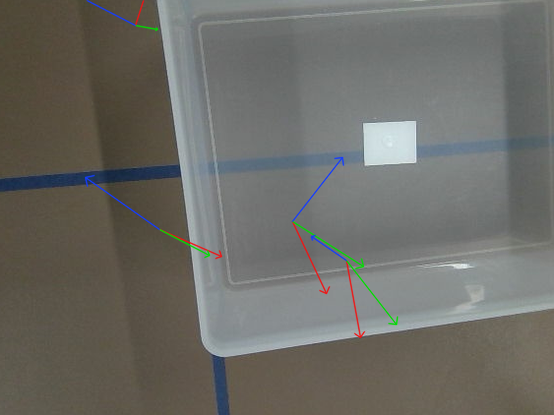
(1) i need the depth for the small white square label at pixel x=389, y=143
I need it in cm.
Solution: 38.1 cm
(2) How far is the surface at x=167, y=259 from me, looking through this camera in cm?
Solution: 37.6 cm
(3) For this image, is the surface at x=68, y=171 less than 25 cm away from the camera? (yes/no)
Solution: no
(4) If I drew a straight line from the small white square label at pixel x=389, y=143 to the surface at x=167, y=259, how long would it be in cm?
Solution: 20.7 cm
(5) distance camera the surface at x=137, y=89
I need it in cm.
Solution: 35.8 cm
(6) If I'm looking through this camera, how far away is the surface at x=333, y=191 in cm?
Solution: 38.1 cm
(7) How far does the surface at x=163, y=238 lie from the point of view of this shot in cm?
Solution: 37.4 cm
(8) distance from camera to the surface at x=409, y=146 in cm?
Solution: 38.3 cm
